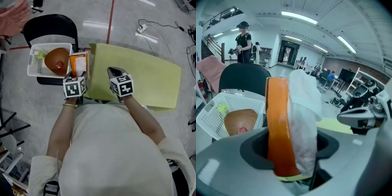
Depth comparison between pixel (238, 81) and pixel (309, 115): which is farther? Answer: Checking pixel (238, 81) against pixel (309, 115), the farther from the camera turns out to be pixel (238, 81).
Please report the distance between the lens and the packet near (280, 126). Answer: From the lens, the packet near (280, 126) is about 75 mm away.
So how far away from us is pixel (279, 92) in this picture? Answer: From the viewpoint of this photo, pixel (279, 92) is 84 mm away.
